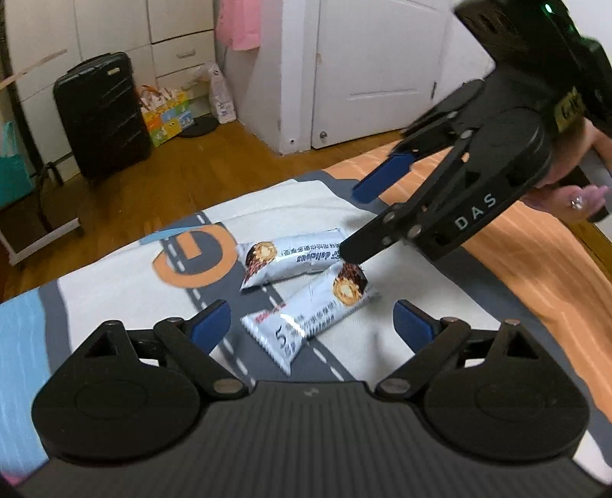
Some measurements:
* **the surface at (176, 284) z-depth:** 22.6 centimeters
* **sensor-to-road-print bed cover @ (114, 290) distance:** 21.3 centimeters
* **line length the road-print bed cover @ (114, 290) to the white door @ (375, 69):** 126.0 centimeters
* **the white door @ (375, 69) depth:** 108.0 centimeters
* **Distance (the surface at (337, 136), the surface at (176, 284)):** 114.7 centimeters
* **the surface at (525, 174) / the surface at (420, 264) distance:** 16.4 centimeters
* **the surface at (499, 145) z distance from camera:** 9.6 centimeters
